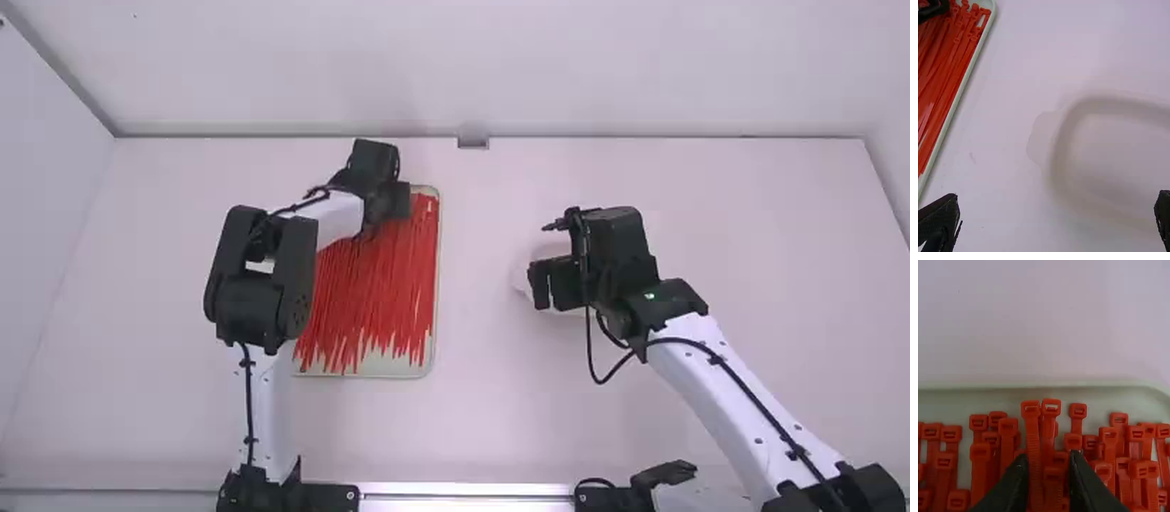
I need the distance between the fingertips and the dish @ column 1125, row 157. (in cm)
Answer: I estimate 18 centimeters.
